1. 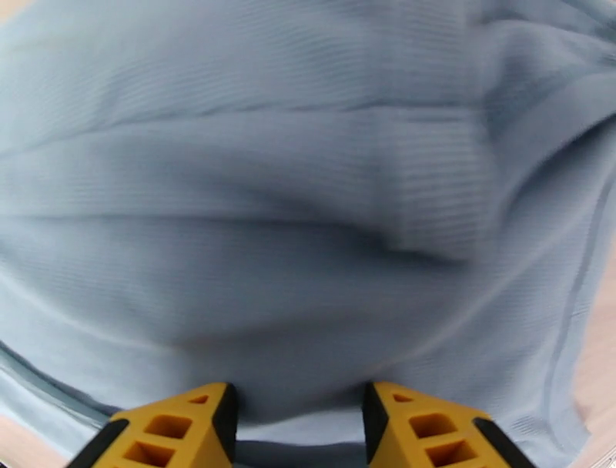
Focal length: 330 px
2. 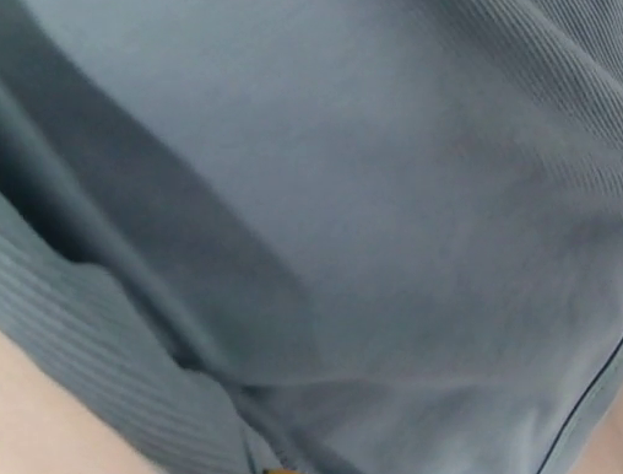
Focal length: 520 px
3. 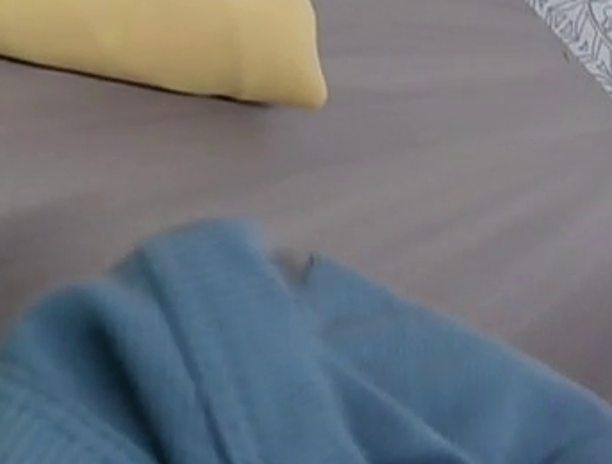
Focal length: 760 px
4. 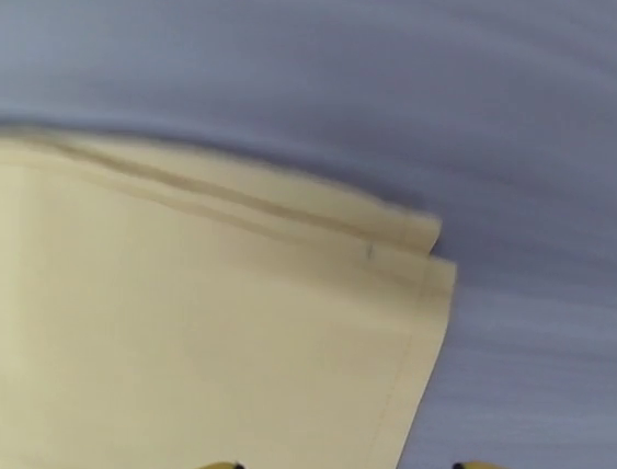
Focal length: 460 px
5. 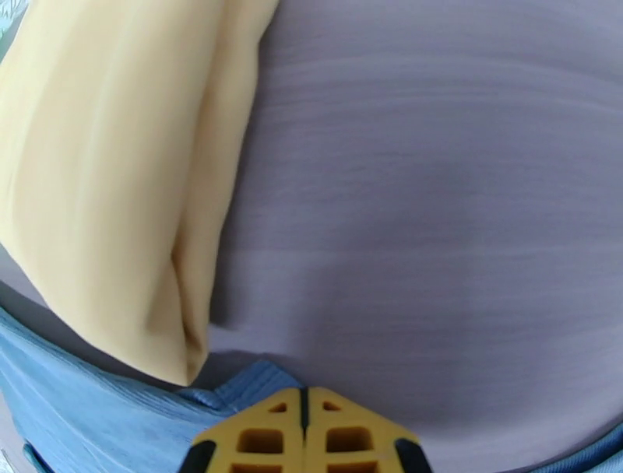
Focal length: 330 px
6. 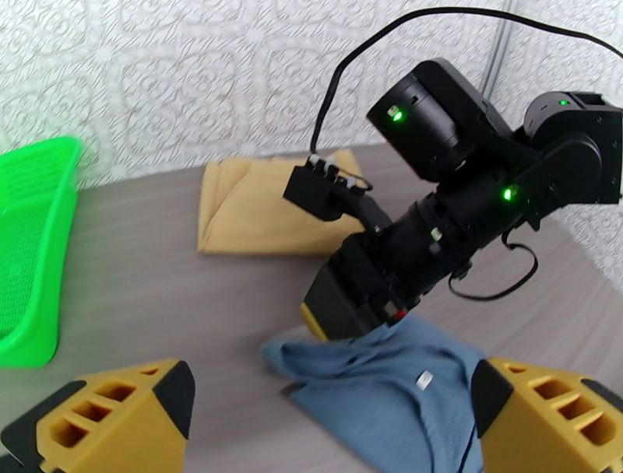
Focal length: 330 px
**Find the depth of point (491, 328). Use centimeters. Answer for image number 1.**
About 8.9 centimetres from the camera.

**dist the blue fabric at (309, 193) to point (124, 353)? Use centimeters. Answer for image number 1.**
7.9 centimetres

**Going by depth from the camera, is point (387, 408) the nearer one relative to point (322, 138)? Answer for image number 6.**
Yep.

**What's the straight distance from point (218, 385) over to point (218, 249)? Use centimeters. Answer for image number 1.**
It's about 4.0 centimetres.

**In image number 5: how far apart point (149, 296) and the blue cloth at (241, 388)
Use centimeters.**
About 4.6 centimetres apart.

